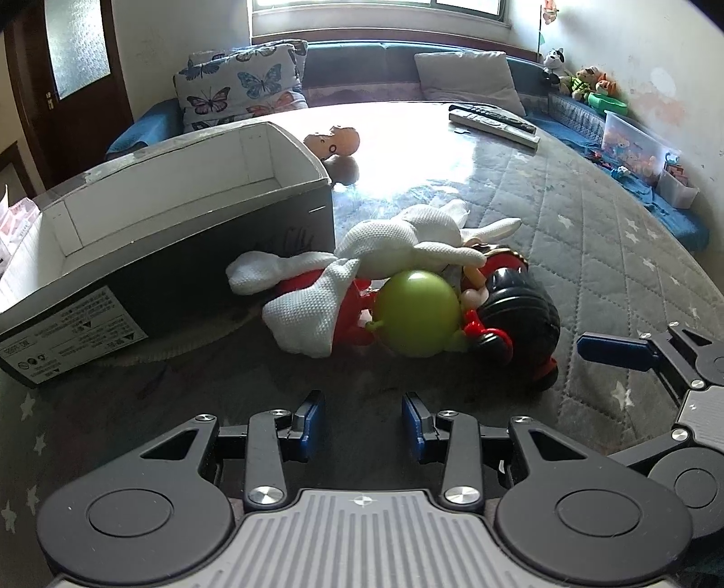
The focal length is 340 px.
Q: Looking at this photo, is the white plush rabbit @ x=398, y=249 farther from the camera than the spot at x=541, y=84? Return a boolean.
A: False
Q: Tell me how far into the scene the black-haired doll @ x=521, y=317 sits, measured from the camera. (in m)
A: Approx. 0.157 meters.
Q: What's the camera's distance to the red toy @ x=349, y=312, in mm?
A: Approx. 173 millimeters.
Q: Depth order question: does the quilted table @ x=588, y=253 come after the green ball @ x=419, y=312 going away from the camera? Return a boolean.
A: True
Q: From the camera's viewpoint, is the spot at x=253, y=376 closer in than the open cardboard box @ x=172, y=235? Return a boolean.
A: False
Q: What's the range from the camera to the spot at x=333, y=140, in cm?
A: Approx. 34.3 centimeters.
